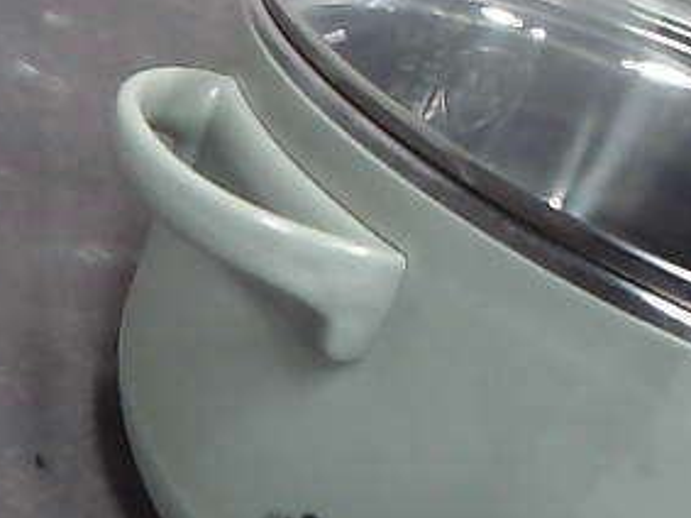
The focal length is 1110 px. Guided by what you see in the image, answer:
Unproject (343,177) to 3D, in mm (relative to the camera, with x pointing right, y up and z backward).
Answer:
(-1, 15, -208)

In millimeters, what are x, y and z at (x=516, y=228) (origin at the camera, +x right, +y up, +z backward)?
(29, 5, -189)

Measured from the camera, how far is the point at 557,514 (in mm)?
199

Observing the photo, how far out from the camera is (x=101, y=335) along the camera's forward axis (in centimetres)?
34.9

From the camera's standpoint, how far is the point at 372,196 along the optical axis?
0.666 ft

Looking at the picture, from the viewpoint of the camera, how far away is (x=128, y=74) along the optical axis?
53.7 centimetres

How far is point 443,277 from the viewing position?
197 millimetres

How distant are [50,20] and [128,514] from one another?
346 millimetres

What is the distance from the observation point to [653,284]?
0.181m

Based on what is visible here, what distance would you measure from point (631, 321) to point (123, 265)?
0.242m

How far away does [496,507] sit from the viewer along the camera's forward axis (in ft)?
0.667

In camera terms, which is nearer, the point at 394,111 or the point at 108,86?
the point at 394,111

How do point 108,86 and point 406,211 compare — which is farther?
point 108,86

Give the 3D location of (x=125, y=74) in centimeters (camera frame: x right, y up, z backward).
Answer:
(-10.6, 8.9, -53.6)

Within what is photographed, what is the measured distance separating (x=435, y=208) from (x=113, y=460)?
0.488ft

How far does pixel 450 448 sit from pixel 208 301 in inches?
2.74

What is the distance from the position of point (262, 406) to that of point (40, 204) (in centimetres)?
20.3

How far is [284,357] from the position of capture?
22.6cm

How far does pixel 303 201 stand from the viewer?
210 millimetres

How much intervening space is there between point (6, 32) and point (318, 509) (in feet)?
1.227
